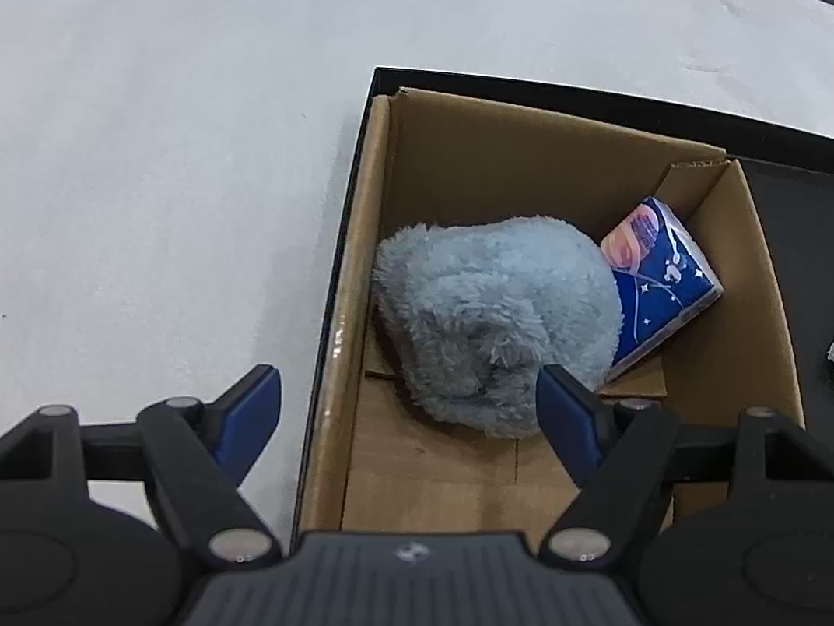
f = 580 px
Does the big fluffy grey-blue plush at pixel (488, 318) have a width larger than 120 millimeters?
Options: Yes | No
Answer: No
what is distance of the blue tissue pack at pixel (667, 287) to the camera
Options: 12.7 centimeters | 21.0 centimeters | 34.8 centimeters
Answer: 21.0 centimeters
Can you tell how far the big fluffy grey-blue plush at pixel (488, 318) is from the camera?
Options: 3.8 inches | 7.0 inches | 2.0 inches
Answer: 7.0 inches
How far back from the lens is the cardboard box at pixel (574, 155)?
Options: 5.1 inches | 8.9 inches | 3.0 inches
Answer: 8.9 inches
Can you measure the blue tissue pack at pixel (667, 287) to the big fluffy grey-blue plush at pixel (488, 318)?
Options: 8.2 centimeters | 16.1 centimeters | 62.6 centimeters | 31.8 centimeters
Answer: 8.2 centimeters
